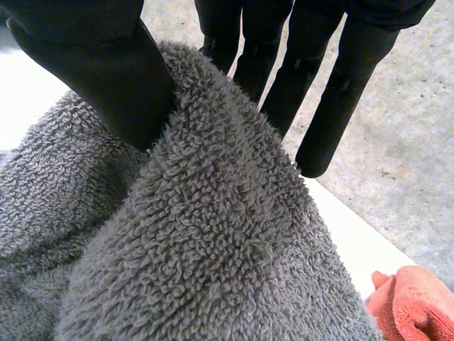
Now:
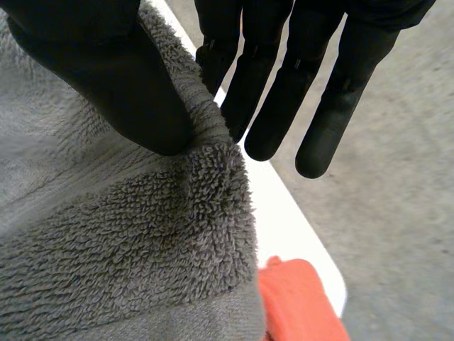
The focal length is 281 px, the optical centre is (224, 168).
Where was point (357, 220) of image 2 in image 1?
[430, 212]
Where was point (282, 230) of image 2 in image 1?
[362, 243]
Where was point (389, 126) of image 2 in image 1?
[432, 105]
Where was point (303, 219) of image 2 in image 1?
[369, 228]
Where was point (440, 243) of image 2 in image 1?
out of view
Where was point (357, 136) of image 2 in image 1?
[400, 126]
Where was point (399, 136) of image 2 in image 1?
[446, 112]
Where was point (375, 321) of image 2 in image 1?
out of view
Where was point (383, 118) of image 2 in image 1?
[422, 100]
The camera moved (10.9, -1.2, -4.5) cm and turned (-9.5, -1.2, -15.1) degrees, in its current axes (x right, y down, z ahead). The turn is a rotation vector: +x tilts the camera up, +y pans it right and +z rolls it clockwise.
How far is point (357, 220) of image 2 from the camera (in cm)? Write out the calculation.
In image 1: (430, 212)
Lens distortion: small
Without the rotation = (430, 212) rotated by (9.5, 1.2, 15.1) degrees = (421, 218)
Disparity in x = 421 - 357 = 64 px
Pixels from centre = 421 - 224 = 197 px
Depth = (focal length * move right - pixels from centre * move ahead) / disparity = (281 * 10.9 - 197 * (-4.5)) / 64 = (3062.9 - (-886.5)) / 64 = 3949.4 / 64 = 61.7 cm
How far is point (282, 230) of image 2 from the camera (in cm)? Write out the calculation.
In image 1: (362, 243)
Lens distortion: small
Without the rotation = (362, 243) rotated by (9.5, 1.2, 15.1) degrees = (346, 228)
Disparity in x = 346 - 282 = 64 px
Pixels from centre = 346 - 224 = 122 px
Depth = (focal length * move right - pixels from centre * move ahead) / disparity = (281 * 10.9 - 122 * (-4.5)) / 64 = (3062.9 - (-549)) / 64 = 3611.9 / 64 = 56.4 cm
